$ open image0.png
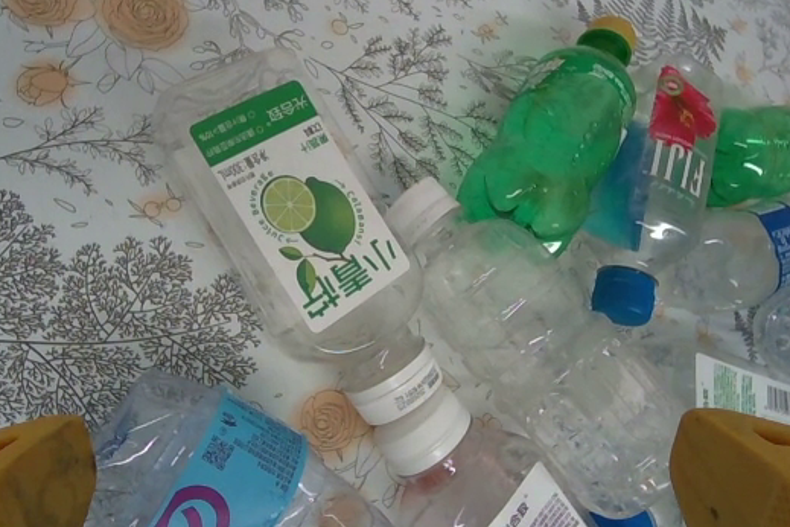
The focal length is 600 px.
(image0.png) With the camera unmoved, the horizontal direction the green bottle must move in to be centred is left.
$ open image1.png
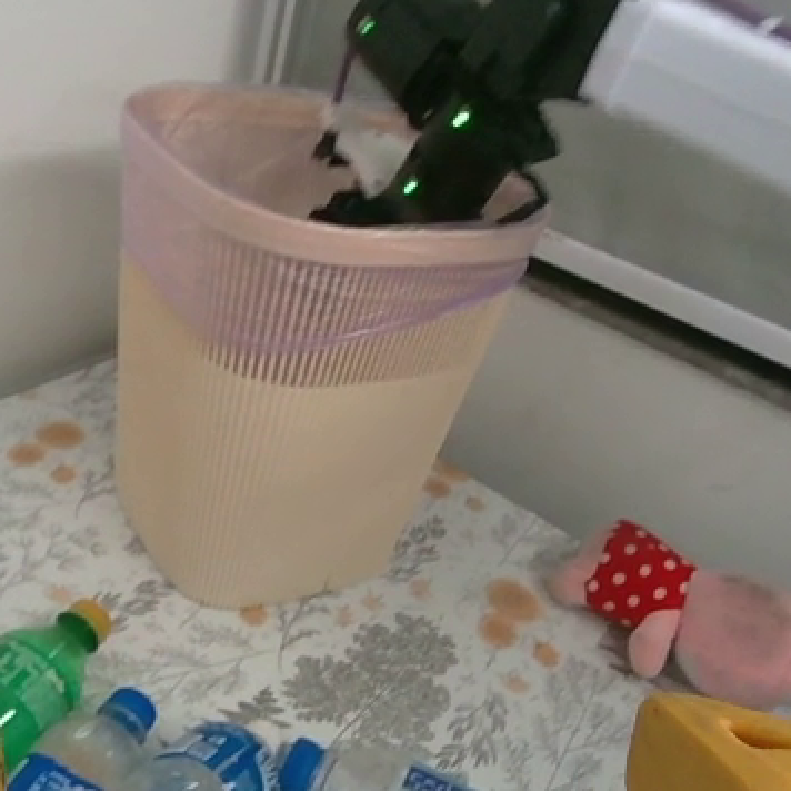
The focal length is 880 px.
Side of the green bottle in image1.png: left.
